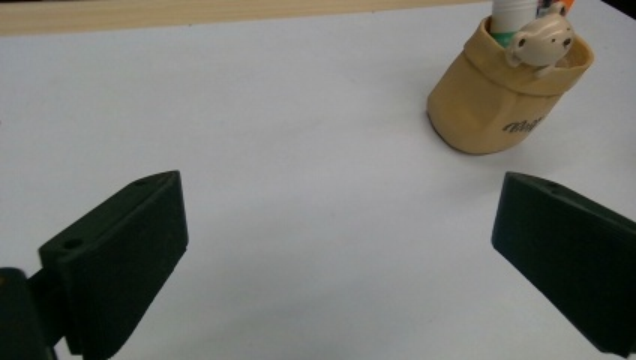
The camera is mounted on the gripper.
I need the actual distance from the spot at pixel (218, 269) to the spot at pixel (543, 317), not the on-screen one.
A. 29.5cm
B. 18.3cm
B
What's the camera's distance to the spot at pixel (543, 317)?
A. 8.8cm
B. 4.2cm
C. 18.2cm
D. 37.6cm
C
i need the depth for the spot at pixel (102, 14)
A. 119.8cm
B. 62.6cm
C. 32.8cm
C
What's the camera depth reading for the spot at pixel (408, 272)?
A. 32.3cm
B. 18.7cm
B
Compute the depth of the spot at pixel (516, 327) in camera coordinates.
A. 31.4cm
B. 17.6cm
B
